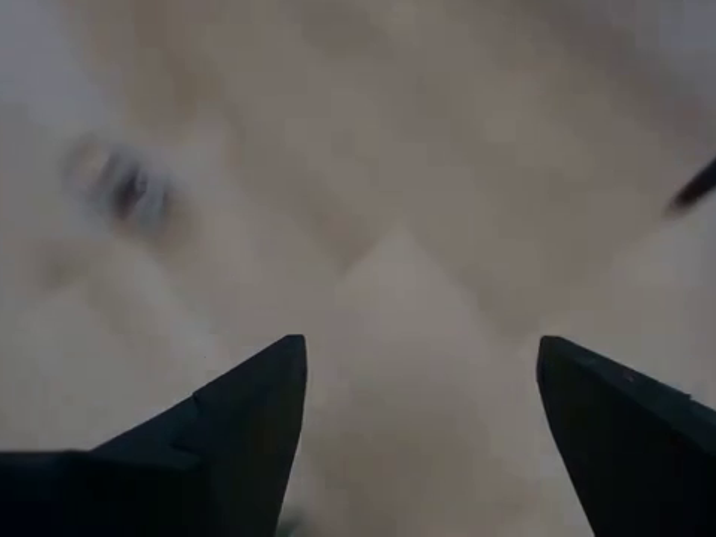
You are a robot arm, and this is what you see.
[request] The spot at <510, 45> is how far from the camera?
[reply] 0.329m
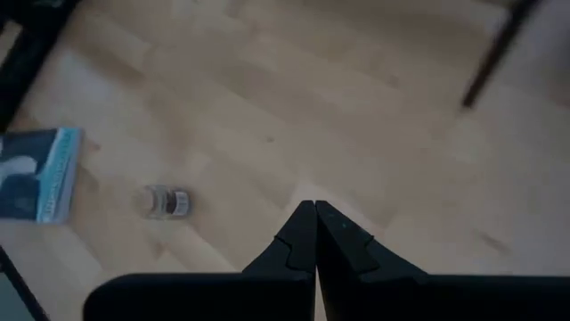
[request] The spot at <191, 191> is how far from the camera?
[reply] 0.365m
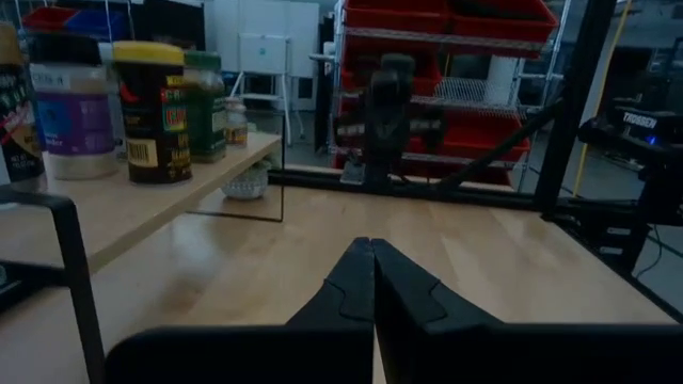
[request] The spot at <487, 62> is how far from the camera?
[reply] 2.480m
